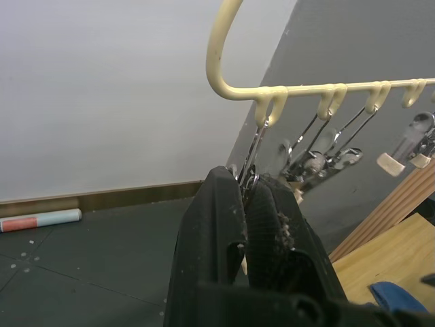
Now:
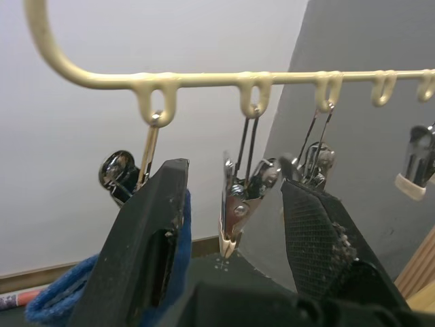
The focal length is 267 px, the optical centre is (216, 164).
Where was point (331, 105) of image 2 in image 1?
moved
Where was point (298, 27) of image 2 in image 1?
out of view
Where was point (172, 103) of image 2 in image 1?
moved
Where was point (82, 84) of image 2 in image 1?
moved
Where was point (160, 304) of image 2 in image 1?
on the gripper
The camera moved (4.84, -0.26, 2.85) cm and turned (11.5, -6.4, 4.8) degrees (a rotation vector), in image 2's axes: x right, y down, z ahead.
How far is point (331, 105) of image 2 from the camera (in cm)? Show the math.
In image 1: it moved, so can't triangulate
Estimated depth ≈ 15.5 cm
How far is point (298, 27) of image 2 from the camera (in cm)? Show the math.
In image 1: out of view, so can't triangulate
Estimated depth ≈ 87.0 cm
